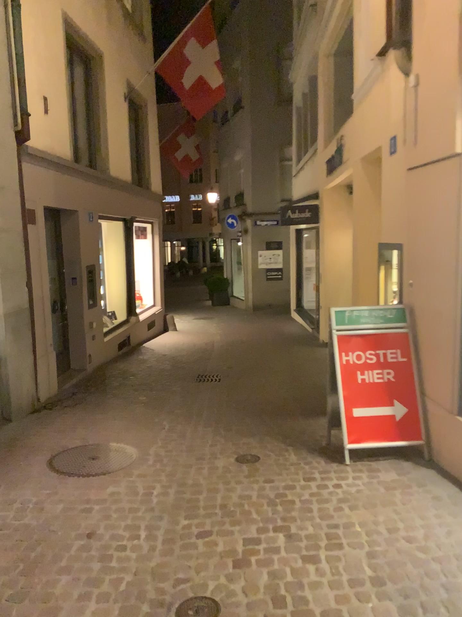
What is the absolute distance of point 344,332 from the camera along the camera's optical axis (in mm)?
4035

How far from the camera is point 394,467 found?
3.75 metres

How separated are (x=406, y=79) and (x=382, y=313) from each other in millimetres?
1810

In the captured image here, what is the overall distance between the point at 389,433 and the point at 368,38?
3.44 meters

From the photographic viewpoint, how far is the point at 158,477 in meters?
3.77

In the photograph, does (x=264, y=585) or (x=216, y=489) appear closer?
(x=264, y=585)

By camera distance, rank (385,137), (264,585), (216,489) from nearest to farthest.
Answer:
(264,585) < (216,489) < (385,137)

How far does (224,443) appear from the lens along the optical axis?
14.6 ft

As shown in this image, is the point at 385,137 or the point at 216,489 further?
the point at 385,137

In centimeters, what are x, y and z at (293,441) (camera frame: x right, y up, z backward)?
(55, -121, -444)

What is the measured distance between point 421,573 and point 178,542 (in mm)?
1279

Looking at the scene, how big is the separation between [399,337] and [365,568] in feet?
6.36

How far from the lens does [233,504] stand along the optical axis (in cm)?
330

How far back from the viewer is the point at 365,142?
15.5 ft

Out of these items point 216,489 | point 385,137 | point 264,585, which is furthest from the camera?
point 385,137

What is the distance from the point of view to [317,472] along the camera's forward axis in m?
3.74

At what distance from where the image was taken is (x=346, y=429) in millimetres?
3895

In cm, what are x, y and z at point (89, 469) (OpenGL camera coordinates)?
(-108, -128, -389)

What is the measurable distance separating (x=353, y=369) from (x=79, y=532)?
89.1 inches

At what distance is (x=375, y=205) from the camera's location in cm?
487

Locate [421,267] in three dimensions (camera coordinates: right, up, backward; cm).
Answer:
(144, 26, -384)

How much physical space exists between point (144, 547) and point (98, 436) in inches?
77.0
